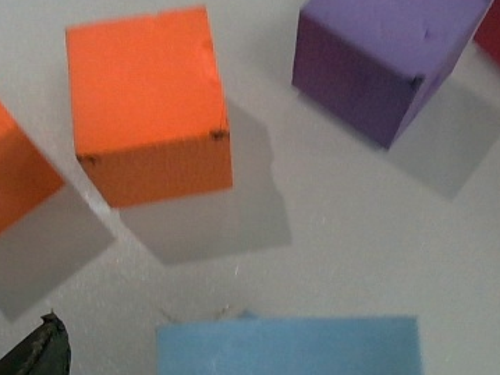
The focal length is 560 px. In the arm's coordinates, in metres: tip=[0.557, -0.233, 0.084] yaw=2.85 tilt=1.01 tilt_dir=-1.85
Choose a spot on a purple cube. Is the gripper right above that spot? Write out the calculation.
Purple cube: pixel (386, 31)
Spot straight below the gripper: (269, 339)
Error right in the image ~ 0.054 m
Error up in the image ~ 0.135 m
Image right, in the arm's axes = (cos(yaw), sin(yaw)) = (cos(2.85), sin(2.85)) = (-0.958, 0.287)
Image up, in the arm's axes = (-sin(yaw), cos(yaw)) = (-0.287, -0.958)
Move = error right * image right + error up * image up = 0.054 * (-0.958, 0.287) + 0.135 * (-0.287, -0.958) = (-0.090, -0.114) m
New position = tip + move = (0.557, -0.233) + (-0.090, -0.114) = (0.467, -0.347) m
Distance to move = sqrt((-0.090)**2 + (-0.114)**2) = 0.145 m
Lined up (within 0.02 m)? 0.145 >= 0.02, so no
